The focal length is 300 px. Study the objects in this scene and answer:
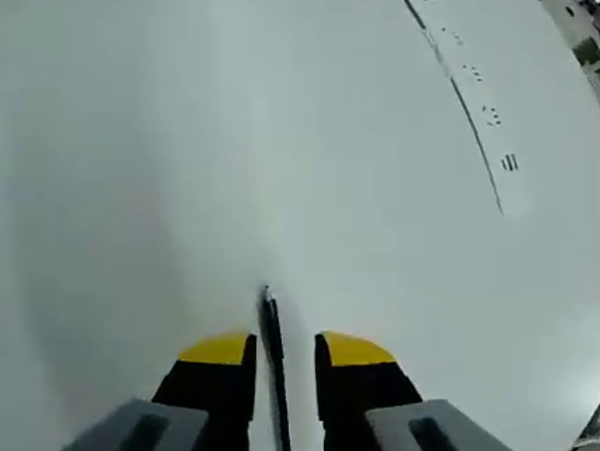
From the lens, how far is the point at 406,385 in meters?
0.076

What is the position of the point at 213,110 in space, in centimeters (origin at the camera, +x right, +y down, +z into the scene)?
(-4.7, -6.2, 14.8)

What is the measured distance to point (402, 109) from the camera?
18.2 cm

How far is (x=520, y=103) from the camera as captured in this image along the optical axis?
0.770ft

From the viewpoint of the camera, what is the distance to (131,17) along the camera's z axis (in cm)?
14.1

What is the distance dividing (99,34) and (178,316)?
18.6cm

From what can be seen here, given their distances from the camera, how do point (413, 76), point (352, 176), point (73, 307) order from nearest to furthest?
point (73, 307) → point (352, 176) → point (413, 76)

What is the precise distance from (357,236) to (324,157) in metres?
0.047

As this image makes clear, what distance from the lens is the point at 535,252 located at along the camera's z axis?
0.205 m

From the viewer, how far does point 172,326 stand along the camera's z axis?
5.03 inches

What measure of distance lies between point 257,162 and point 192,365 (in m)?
0.103

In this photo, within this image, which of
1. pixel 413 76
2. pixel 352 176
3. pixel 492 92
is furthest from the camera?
pixel 492 92

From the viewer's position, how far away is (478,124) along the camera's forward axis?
0.201 meters

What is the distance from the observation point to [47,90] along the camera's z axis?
120 millimetres

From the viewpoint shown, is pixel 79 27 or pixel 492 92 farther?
pixel 492 92

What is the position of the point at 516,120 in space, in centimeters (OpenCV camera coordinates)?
(21.7, -9.9, 22.4)

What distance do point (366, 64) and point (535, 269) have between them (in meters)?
0.226

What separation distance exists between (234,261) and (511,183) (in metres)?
0.226

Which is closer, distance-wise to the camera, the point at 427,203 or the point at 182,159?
the point at 182,159

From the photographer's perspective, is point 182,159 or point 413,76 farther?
point 413,76

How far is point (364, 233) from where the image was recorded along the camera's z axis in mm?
160

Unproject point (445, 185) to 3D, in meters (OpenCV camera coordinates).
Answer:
(0.098, -0.026, 0.182)

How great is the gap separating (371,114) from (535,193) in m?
0.189
